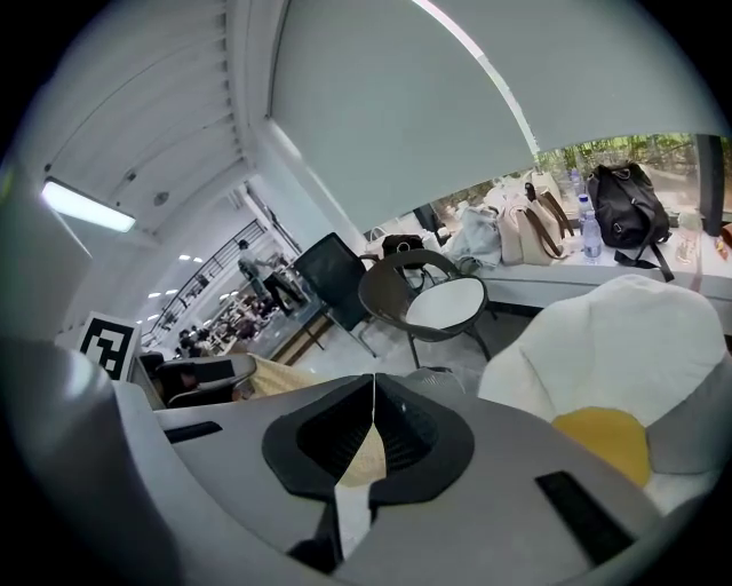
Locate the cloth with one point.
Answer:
[360,461]

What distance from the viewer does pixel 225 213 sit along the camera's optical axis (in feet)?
12.43

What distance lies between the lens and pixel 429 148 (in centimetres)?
71.7

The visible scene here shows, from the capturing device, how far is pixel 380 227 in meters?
1.68

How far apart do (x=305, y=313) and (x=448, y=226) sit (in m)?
1.82

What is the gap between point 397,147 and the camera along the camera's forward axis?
82.8cm

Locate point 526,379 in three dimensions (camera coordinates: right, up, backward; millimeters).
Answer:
(430, -244, -364)

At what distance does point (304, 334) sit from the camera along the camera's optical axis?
2.44 meters

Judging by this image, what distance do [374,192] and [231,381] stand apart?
1.43 meters

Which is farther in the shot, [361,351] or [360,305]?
[361,351]

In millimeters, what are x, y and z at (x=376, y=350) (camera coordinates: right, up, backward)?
(24, -487, -1421)

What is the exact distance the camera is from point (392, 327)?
1535 millimetres

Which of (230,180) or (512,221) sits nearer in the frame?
(512,221)

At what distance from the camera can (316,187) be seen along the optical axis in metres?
1.65

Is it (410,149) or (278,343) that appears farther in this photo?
(278,343)

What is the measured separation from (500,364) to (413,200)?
3.443ft

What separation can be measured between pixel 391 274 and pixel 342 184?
1.10m

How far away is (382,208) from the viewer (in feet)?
4.38
